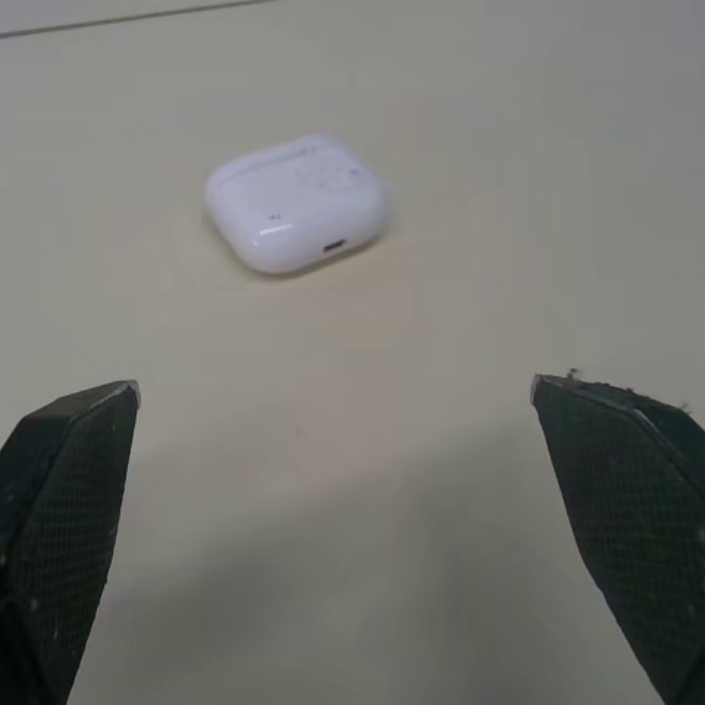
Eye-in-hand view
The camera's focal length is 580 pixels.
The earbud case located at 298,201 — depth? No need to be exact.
0.16 m.
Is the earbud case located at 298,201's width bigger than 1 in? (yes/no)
Yes.
